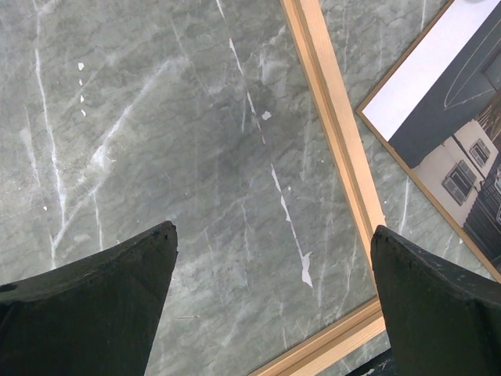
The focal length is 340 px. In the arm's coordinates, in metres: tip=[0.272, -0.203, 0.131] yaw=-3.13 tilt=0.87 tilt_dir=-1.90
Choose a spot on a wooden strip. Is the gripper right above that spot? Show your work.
Wooden strip: at (358, 327)
Where the gripper would land: (222, 200)
Error right in the picture ≈ 0.124 m
Error up in the picture ≈ -0.121 m
Picture right, in the arm's axes = (cos(yaw), sin(yaw)) = (cos(-3.13), sin(-3.13)) = (-1.000, -0.012)
Picture up, in the arm's axes = (-sin(yaw), cos(yaw)) = (0.012, -1.000)
Move = error right · picture right + error up · picture up = 0.124 · (-1.000, -0.012) + (-0.121) · (0.012, -1.000) = (-0.125, 0.120) m
Goal = tip + move = (0.272, -0.203) + (-0.125, 0.120) = (0.147, -0.083) m
Distance to move = √((-0.125)² + 0.120²) = 0.173 m
Lined up (within 0.02 m)? 0.173 ≥ 0.02, so no
